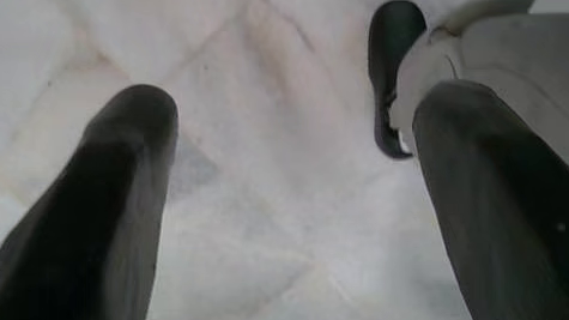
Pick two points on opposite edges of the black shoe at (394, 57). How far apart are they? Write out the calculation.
Actual size: about 18.5 cm
Endpoints: (383, 151), (401, 0)
Apparent size = sqrt((401 - 383)^2 + (151 - 0)^2) = 152 px
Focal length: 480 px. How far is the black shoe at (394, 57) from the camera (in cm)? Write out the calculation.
Depth = focal length * actual size / apparent size = 480 * 18.5 / 152 = 58.4 cm
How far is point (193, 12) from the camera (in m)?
0.611
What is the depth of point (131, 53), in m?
0.628
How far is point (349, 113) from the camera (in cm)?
60.5
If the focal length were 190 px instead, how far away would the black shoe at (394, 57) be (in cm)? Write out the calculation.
Depth = focal length * actual size / apparent size = 190 * 18.5 / 152 = 23.1 cm
